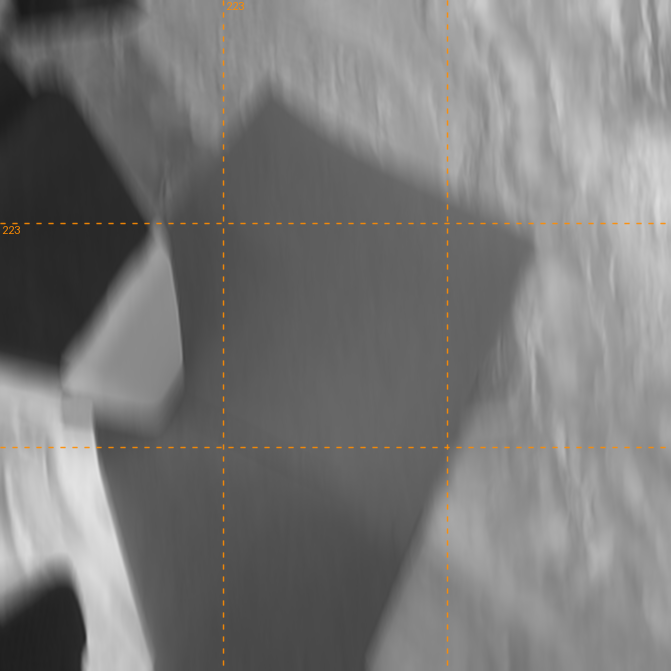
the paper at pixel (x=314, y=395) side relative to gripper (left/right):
left
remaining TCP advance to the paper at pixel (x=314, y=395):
8.9 centimetres
